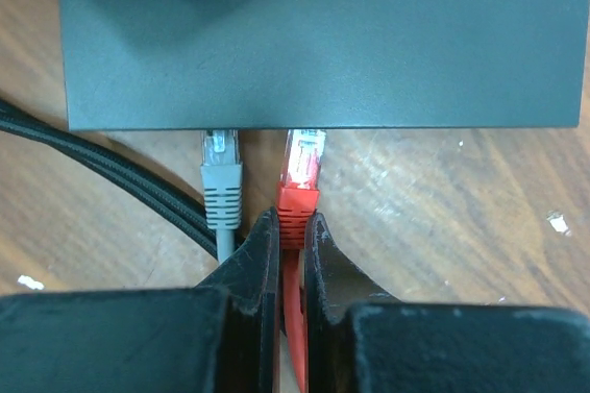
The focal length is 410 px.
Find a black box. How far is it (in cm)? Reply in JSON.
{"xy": [319, 40], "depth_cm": 12.1}
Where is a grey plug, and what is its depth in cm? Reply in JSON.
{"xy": [222, 180], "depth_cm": 13.5}
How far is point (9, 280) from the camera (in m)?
0.148
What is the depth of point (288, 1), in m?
0.119
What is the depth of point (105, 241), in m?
0.149
